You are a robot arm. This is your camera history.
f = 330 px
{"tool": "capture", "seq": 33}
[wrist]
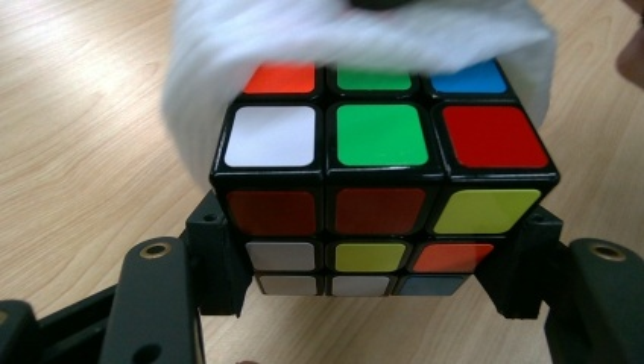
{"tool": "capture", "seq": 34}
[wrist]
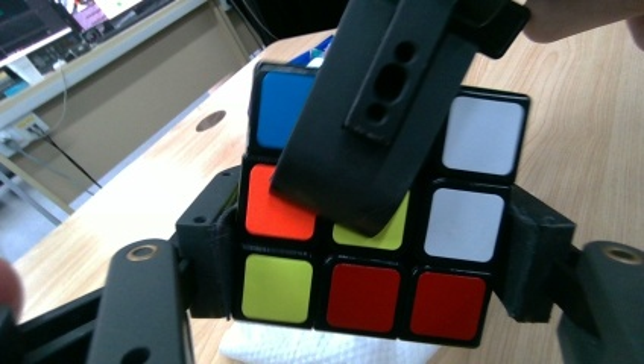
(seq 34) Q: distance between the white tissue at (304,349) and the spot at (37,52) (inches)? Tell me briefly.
Close to 74.1 inches.
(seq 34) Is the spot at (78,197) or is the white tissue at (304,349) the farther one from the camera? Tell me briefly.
That's the spot at (78,197).
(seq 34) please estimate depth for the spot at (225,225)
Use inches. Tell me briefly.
Somewhere near 2.9 inches.
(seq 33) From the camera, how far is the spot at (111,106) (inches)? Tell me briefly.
Around 8.1 inches.
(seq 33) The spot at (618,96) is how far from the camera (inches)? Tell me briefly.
Maybe 8.6 inches.
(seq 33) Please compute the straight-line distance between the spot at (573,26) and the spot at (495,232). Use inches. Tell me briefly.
About 11.4 inches apart.
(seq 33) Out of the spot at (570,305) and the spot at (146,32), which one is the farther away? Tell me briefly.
The spot at (146,32) lies farther out.
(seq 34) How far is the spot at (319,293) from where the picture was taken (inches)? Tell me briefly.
3.1 inches, roughly.
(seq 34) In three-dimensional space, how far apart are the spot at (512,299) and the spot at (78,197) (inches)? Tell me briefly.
Approximately 65.7 inches.
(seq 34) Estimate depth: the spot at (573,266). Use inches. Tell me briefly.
Maybe 2.7 inches.
